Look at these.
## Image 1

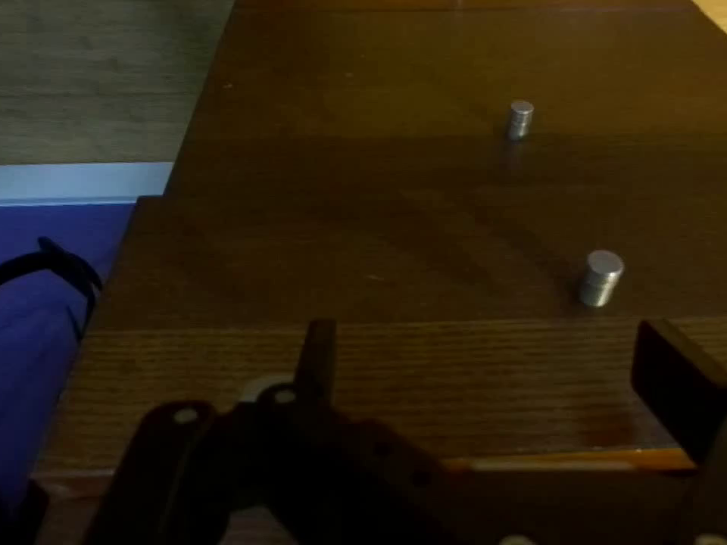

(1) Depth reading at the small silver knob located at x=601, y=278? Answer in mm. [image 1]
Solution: 185mm
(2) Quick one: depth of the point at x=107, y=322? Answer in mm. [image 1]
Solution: 192mm
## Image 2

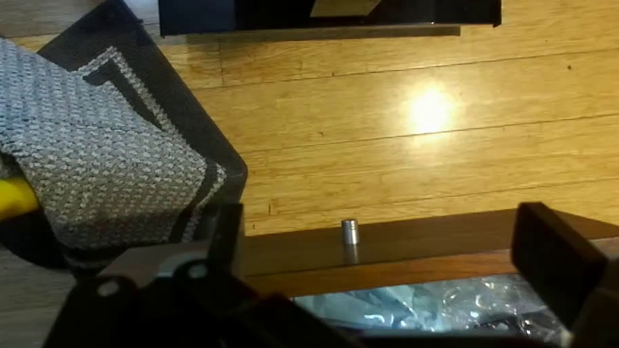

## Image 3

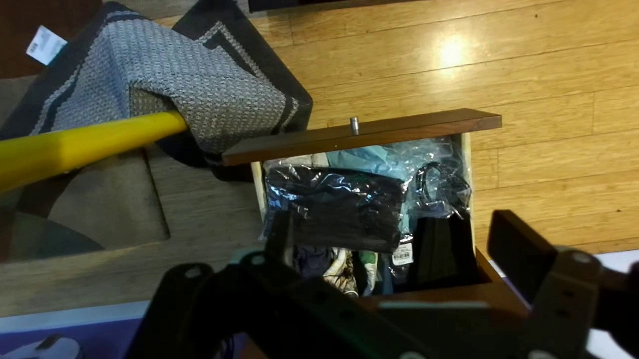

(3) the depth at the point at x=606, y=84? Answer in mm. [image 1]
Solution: 323mm
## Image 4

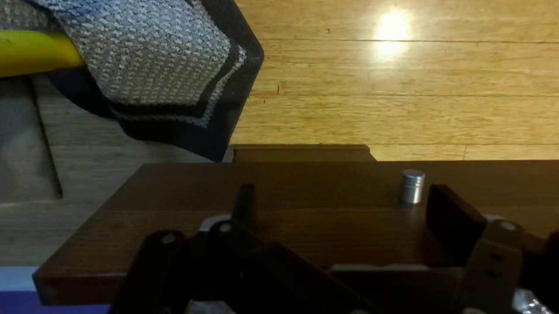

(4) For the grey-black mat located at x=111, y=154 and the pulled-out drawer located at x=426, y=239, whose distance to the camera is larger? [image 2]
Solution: the grey-black mat
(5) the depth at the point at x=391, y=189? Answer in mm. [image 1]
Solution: 251mm
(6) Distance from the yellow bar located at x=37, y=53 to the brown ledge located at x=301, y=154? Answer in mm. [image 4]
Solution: 560mm
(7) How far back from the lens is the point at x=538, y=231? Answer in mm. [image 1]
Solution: 223mm
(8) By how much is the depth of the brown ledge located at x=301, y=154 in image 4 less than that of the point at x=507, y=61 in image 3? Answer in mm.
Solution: 288mm
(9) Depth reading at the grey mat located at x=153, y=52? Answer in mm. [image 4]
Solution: 678mm
